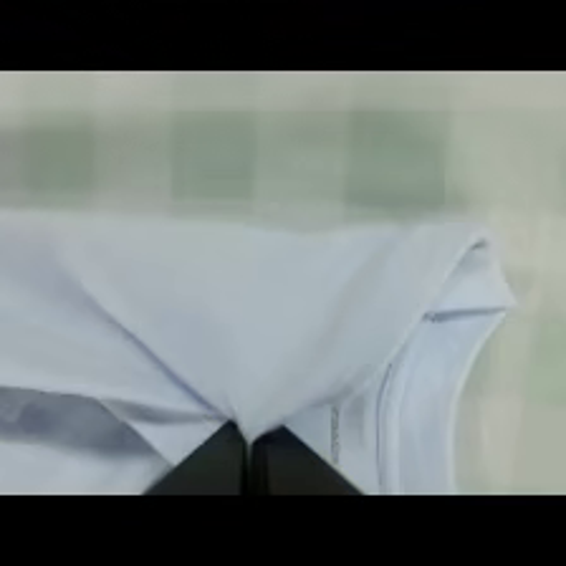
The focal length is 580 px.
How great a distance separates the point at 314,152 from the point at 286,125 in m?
0.017

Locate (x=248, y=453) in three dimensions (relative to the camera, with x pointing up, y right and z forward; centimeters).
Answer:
(-4.3, 0.1, 17.8)

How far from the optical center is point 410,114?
23.1cm

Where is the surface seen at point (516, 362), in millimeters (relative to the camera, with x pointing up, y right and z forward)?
(-20, 111, 238)

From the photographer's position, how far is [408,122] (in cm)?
23.2

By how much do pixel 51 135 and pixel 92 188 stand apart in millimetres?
32

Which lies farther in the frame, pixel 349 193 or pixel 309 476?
pixel 349 193

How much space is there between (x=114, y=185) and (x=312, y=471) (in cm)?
18.3

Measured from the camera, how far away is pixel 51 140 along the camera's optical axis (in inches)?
11.07

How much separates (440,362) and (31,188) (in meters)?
0.211

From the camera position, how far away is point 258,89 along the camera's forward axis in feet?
0.810

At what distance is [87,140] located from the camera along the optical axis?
10.85 inches

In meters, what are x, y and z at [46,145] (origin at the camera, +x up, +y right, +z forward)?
(0.083, -0.097, 0.282)

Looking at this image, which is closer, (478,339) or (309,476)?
(309,476)

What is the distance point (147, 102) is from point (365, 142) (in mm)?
100

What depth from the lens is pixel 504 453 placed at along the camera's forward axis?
0.248 metres

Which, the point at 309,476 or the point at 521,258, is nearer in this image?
the point at 309,476

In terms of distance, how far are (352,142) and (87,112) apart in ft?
0.411

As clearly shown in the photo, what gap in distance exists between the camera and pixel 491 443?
24.9 centimetres

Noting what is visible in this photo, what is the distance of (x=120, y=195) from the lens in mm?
276

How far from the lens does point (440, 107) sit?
0.745 feet
